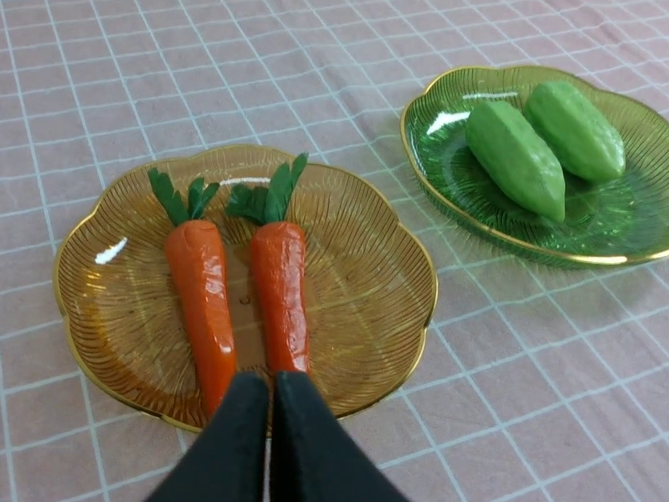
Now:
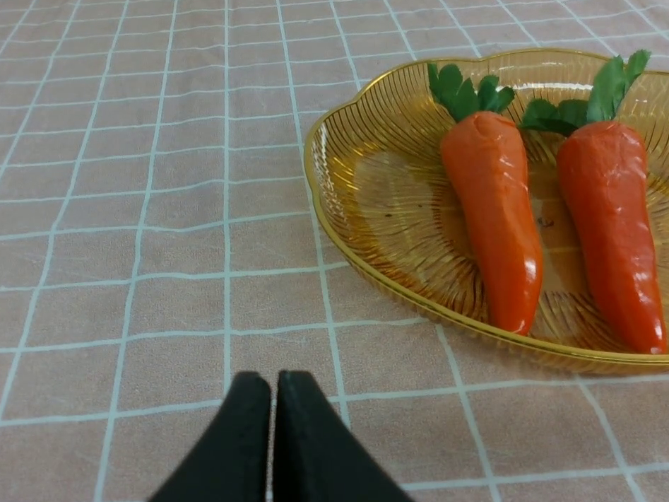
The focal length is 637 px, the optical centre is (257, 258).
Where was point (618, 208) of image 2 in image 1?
[283, 301]
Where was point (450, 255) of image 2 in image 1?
[180, 342]
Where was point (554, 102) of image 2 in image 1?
[250, 187]
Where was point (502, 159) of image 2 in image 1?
[205, 267]
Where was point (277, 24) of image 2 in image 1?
[16, 95]
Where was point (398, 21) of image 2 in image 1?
[128, 89]
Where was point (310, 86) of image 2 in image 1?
[55, 173]
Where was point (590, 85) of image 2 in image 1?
[270, 181]
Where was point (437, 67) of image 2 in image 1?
[156, 172]
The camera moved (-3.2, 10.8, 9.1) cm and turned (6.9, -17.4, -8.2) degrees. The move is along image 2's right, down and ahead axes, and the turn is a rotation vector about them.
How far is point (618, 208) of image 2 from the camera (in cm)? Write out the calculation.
Match in image 1: (283, 301)
Lens distortion: small
With the camera's turn undone = (283, 301) rotated by (-6.9, 17.4, 8.2) degrees = (474, 403)
Disparity in y = 403 - 208 = 195 px
Pixels from centre = 403 - 258 = 145 px
Depth = (focal length · move down - pixels from centre · move ahead) / disparity = (637 · 10.8 - 145 · 9.1) / 195 = (6879.6 - 1319.5) / 195 = 5560.1 / 195 = 28.5 cm
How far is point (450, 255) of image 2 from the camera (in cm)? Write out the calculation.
Match in image 1: (180, 342)
Lens distortion: small
With the camera's turn undone = (180, 342) rotated by (-6.9, 17.4, 8.2) degrees = (358, 425)
Disparity in y = 425 - 255 = 170 px
Pixels from centre = 425 - 258 = 167 px
Depth = (focal length · move down - pixels from centre · move ahead) / disparity = (637 · 10.8 - 167 · 9.1) / 170 = (6879.6 - 1519.7) / 170 = 5359.9 / 170 = 31.5 cm
